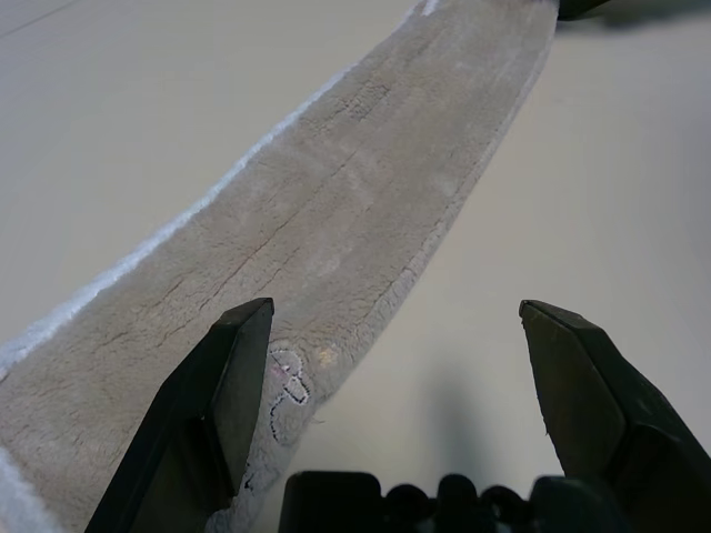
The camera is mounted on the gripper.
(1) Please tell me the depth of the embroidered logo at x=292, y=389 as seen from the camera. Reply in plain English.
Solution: Judging by eye, the embroidered logo at x=292, y=389 is 17.5cm from the camera.
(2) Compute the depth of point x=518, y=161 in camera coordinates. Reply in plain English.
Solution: Point x=518, y=161 lies at roughly 26.0cm from the camera.
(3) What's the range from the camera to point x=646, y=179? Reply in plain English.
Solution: The camera is separated from point x=646, y=179 by 25.1cm.
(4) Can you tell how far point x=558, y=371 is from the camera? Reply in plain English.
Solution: The photo places point x=558, y=371 at a depth of 9.8cm.
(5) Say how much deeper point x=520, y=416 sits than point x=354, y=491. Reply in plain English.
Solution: The distance from the camera to point x=520, y=416 minus the distance to point x=354, y=491 comes out to 10.8cm.
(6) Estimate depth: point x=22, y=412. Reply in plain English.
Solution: The z-distance from the camera to point x=22, y=412 is 17.1cm.
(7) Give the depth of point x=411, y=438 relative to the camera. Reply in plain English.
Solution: From the lens, point x=411, y=438 is about 16.5cm away.
